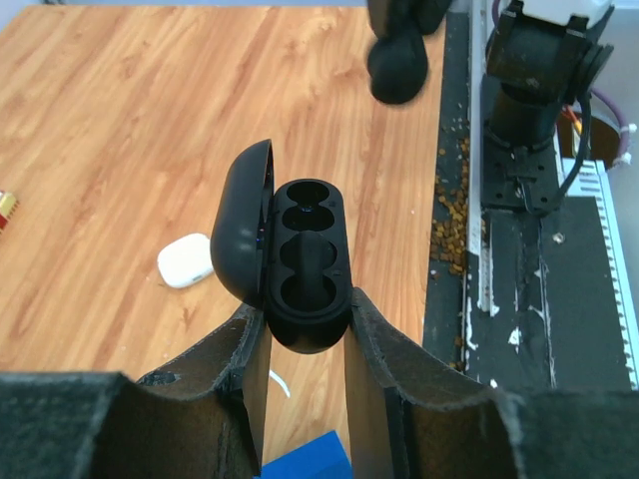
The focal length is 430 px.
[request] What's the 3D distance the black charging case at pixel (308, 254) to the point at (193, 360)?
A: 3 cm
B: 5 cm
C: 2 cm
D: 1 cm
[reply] B
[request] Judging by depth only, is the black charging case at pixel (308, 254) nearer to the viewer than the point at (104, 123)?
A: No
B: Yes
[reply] B
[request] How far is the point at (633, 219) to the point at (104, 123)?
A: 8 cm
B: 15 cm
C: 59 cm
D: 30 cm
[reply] C
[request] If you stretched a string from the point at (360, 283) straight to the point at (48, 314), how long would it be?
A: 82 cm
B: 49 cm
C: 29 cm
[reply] C
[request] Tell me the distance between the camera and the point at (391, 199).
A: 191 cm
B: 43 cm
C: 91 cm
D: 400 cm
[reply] B
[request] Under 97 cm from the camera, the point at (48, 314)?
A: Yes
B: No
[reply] A
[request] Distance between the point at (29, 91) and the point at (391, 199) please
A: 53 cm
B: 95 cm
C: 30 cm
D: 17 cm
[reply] A
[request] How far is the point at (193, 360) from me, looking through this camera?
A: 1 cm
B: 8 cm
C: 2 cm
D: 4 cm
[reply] B
